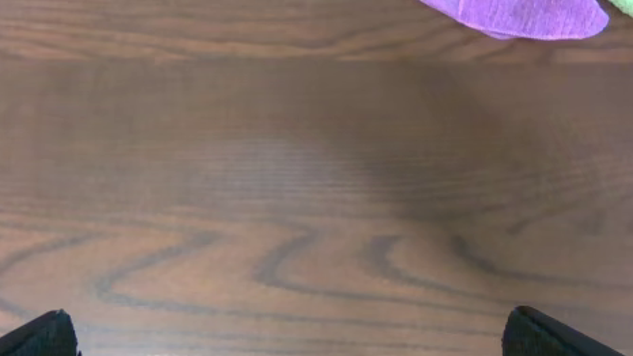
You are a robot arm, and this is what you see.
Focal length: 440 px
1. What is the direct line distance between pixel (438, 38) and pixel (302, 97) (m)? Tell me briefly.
The actual distance between pixel (438, 38) and pixel (302, 97) is close to 0.159 m.
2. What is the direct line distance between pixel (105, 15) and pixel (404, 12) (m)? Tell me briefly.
The actual distance between pixel (105, 15) and pixel (404, 12) is close to 0.314 m.
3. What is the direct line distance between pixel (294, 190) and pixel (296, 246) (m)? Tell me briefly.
The actual distance between pixel (294, 190) and pixel (296, 246) is close to 0.051 m.
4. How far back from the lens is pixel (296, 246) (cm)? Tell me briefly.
In camera coordinates, pixel (296, 246) has a depth of 38.3 cm.
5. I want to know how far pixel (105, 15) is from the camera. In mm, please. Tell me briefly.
The range from the camera to pixel (105, 15) is 444 mm.
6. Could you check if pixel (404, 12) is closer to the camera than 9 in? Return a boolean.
False
